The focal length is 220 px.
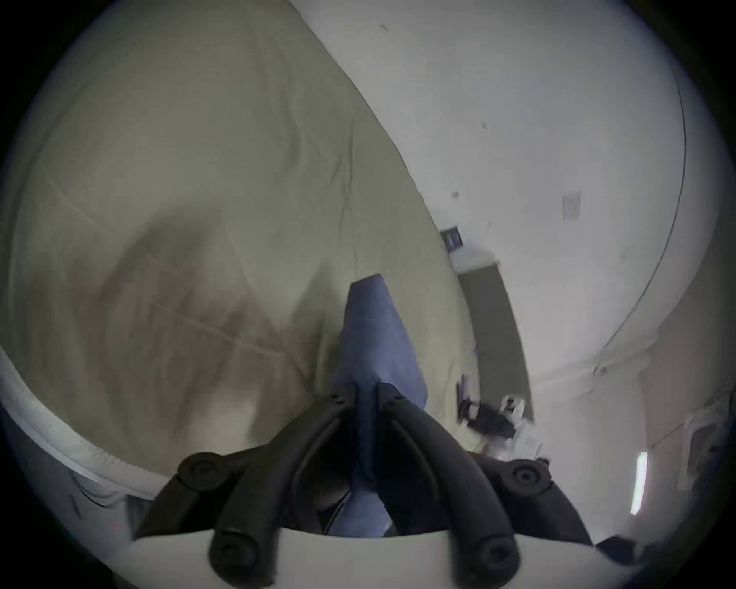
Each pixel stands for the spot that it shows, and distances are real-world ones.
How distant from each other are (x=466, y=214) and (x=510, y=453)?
125.7cm

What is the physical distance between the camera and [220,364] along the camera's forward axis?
109 millimetres

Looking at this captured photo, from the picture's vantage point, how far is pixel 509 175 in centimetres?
92.2

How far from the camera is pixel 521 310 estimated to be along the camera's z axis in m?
1.85

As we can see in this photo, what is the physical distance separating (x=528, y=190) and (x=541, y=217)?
253mm

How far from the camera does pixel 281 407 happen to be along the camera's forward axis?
5.46 inches

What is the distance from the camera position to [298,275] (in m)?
0.18

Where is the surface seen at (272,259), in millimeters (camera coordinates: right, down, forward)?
(-77, -29, 163)

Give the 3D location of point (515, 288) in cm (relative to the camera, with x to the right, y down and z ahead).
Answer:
(128.3, -6.3, 163.2)

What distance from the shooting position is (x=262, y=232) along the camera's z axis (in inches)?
6.17

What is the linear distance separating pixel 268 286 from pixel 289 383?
76mm

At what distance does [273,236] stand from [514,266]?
178.4cm

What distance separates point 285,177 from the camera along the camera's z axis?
0.19 m

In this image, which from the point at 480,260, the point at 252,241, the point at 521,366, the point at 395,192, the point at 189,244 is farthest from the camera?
the point at 480,260

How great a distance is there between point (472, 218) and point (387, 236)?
107.6 cm

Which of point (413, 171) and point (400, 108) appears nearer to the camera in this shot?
point (400, 108)

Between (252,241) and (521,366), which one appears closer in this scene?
(252,241)

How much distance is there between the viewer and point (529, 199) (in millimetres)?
1005

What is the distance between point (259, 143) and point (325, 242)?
12.7 centimetres

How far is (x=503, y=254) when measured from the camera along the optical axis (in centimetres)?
138.4

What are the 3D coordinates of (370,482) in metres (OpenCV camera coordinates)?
(0.001, 0.078, 0.069)

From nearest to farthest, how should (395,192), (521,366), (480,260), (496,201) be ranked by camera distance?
1. (395,192)
2. (521,366)
3. (496,201)
4. (480,260)
